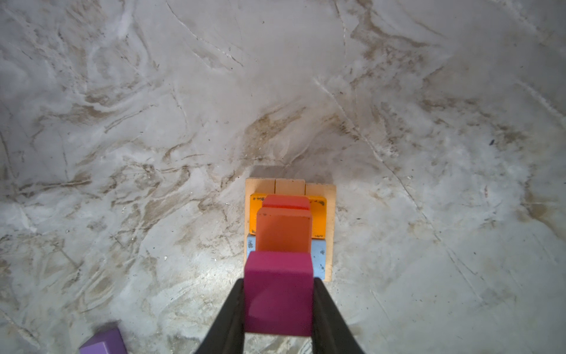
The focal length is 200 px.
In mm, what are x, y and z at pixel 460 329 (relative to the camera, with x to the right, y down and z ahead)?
(158, 125, 173)

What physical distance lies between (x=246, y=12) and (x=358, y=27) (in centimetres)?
9.5

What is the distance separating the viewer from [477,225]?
0.547 feet

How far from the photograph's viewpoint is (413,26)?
0.161 meters

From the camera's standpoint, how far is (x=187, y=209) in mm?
185

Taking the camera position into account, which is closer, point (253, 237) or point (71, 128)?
point (253, 237)

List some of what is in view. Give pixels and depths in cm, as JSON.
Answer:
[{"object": "orange block", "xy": [318, 217], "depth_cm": 14.7}, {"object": "magenta cube", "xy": [279, 291], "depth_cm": 8.5}, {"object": "blue block", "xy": [320, 258], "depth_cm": 14.8}]

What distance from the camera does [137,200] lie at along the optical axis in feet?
0.619

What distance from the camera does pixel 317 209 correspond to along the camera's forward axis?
147 millimetres

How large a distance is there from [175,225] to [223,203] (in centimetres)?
5.1

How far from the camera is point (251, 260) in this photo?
90 mm

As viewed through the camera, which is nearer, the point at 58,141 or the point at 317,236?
the point at 317,236

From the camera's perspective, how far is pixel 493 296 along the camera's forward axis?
0.169m

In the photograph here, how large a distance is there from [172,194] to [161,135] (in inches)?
2.03

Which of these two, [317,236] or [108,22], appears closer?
[317,236]

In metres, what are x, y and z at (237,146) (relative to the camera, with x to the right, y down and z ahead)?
(-0.037, -0.024, 0.178)

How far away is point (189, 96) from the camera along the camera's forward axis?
0.586 feet

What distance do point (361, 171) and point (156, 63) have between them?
20.2 cm
